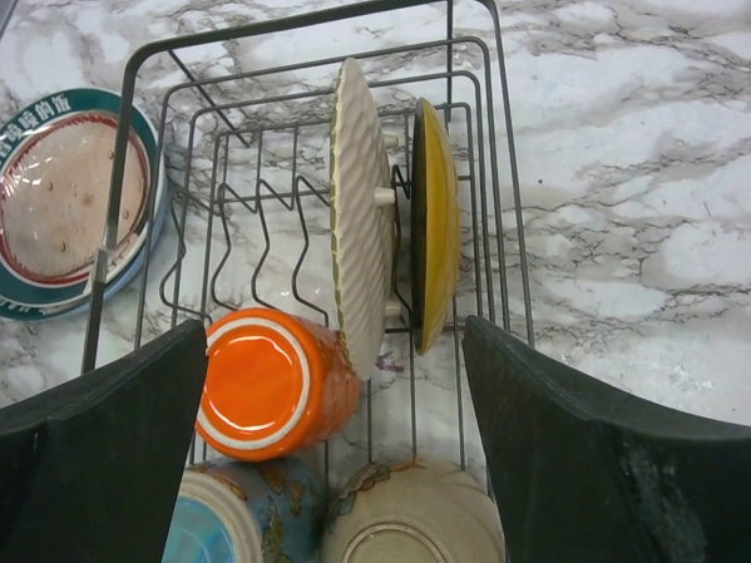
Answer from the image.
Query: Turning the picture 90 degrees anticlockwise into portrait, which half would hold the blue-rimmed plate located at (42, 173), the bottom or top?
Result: Bottom.
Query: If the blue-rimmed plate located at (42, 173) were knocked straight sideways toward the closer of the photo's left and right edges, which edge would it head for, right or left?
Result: Left.
